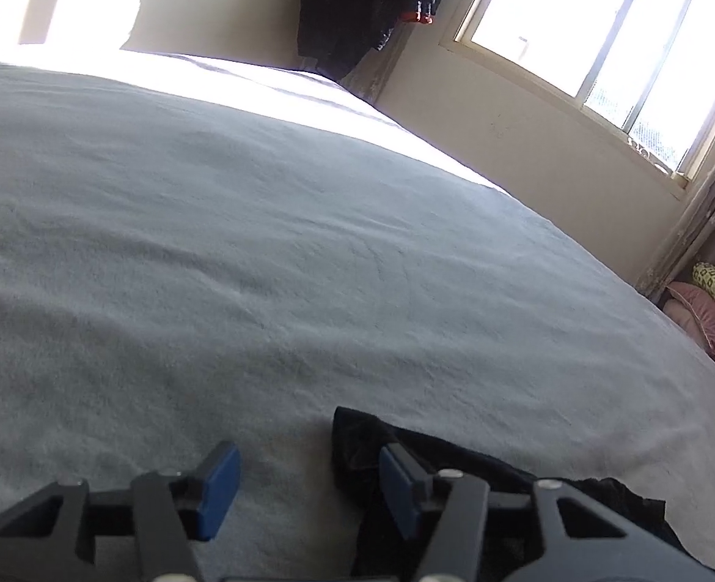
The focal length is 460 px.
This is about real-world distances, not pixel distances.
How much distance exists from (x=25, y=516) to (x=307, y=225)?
0.980ft

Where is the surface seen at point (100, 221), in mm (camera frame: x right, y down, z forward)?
(-143, -43, 228)

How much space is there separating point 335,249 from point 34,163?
227 millimetres

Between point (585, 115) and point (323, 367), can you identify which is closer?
point (323, 367)

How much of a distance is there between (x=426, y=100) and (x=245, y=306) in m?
2.22

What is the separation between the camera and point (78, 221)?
0.22m

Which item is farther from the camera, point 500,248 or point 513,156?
point 513,156

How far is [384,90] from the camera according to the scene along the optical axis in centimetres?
223.1

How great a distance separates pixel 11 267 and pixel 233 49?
186.4cm

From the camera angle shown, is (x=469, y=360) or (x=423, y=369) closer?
(x=423, y=369)

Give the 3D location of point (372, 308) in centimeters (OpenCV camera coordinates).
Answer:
(0.9, 1.1, 28.4)

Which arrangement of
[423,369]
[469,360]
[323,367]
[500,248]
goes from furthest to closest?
1. [500,248]
2. [469,360]
3. [423,369]
4. [323,367]

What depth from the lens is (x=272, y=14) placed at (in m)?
1.74

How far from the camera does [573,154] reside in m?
1.97

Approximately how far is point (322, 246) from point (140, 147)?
7.14 inches

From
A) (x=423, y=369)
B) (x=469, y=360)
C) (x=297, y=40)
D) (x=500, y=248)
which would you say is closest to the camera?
(x=423, y=369)

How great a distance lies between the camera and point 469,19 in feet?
6.57

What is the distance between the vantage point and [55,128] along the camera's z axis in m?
0.31

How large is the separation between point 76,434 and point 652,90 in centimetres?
261.3

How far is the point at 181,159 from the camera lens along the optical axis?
35.6 centimetres

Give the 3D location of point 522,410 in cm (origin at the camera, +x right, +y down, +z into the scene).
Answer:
(10.7, 7.3, 27.2)

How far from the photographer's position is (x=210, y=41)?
5.154 ft

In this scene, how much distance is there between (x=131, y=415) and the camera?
0.464 ft
